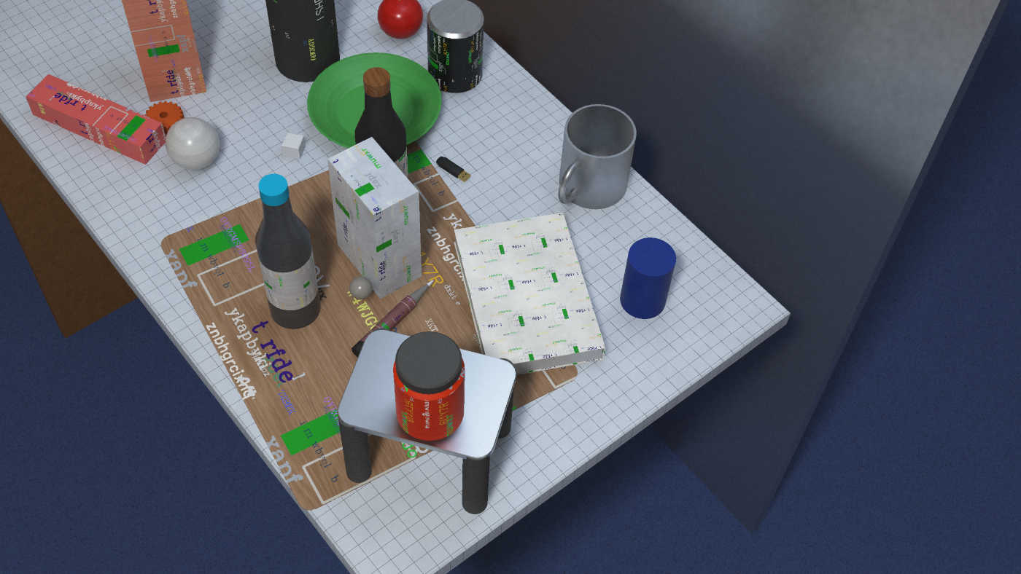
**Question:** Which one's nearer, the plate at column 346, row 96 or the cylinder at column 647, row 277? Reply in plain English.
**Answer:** That's the cylinder.

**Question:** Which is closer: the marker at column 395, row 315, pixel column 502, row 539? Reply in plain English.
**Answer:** the marker at column 395, row 315

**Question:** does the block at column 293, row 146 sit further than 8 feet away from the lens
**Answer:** No

